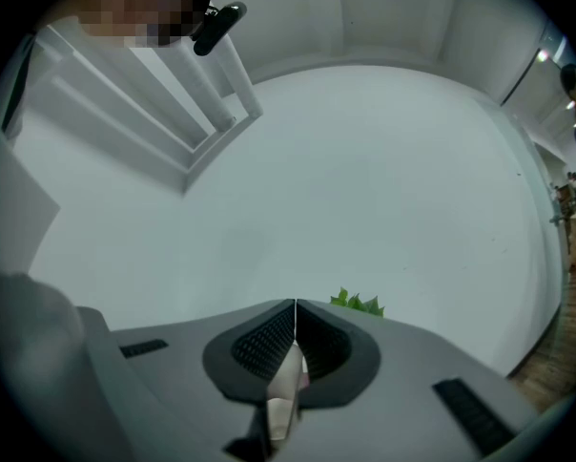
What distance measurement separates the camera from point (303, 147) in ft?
1.879

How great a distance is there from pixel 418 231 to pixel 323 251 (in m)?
0.352

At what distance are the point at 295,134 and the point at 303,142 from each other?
7.7cm

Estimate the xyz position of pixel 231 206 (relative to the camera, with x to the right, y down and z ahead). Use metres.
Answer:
(-0.247, -0.105, 0.602)

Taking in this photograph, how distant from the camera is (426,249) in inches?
14.87

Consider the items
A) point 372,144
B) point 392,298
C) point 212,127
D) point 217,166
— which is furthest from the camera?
point 212,127

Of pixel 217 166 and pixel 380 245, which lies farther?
pixel 217 166

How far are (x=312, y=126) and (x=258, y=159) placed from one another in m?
0.302

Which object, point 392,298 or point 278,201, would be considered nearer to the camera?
point 392,298

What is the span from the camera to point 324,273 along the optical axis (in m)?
0.457

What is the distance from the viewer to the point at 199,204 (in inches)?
25.89

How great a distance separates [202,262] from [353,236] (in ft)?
2.049

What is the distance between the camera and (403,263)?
39.3 cm

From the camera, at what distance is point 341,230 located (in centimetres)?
46.9

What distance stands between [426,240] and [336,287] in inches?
14.61

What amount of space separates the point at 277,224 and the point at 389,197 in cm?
42.6

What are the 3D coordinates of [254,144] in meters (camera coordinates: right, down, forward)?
(-0.173, -0.429, 0.648)

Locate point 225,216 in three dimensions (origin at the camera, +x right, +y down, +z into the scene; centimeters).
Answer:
(-27.1, -6.3, 60.1)

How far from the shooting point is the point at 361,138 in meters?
0.515

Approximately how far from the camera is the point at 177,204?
0.682 meters

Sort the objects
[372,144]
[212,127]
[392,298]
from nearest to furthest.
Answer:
[392,298], [372,144], [212,127]

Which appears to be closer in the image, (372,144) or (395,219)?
(395,219)

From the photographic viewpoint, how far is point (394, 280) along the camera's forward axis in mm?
393
